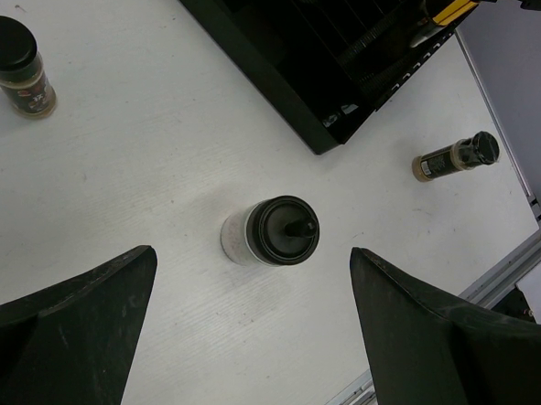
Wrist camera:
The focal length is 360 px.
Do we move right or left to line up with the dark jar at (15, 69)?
left

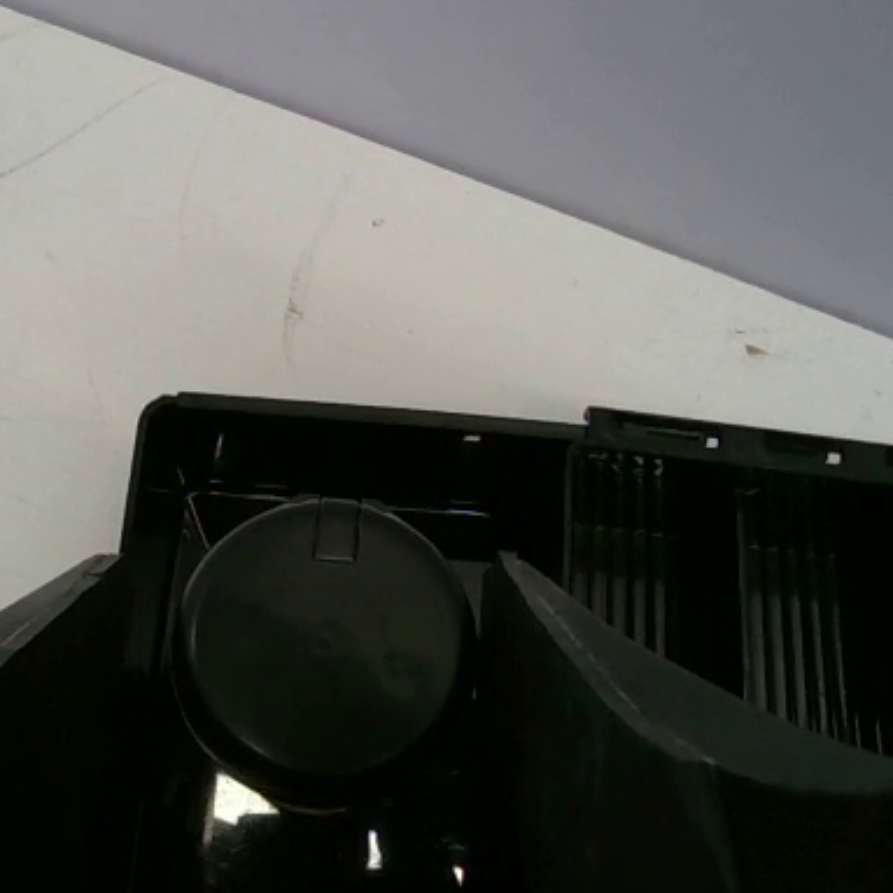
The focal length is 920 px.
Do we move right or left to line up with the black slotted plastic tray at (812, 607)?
right

